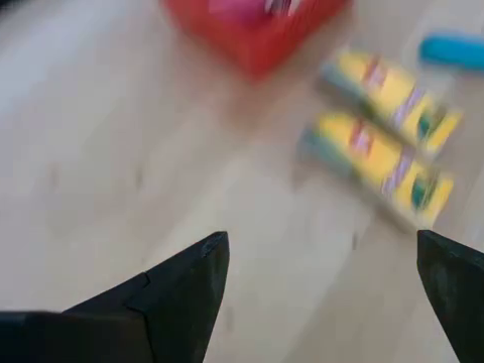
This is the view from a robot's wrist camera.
### In this wrist-camera shot, is the yellow crayon pack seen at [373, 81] to the right or the left of the red basket seen at [259, 46]?
right

### Is the blue eraser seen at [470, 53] sitting left or right of the yellow crayon pack in the photo?
right

### Gripper should back off from the blue eraser. Down or up in the image?
down

